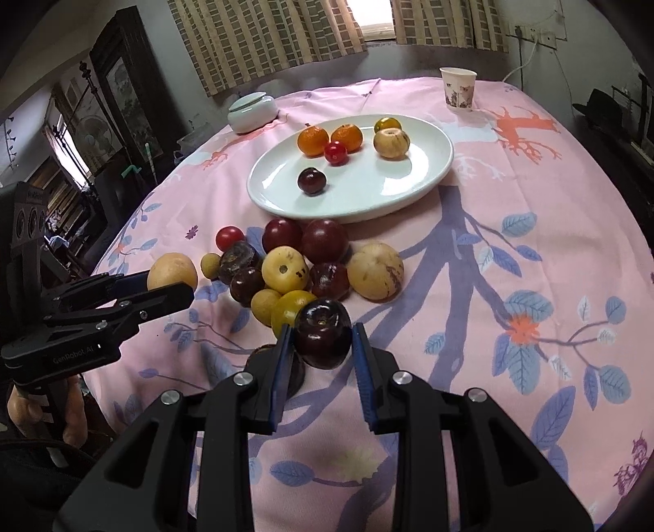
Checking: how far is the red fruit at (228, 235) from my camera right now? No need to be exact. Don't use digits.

Twenty-six centimetres.

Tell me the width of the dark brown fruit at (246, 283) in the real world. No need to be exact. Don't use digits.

Three centimetres.

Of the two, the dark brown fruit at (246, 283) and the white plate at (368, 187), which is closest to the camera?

The dark brown fruit.

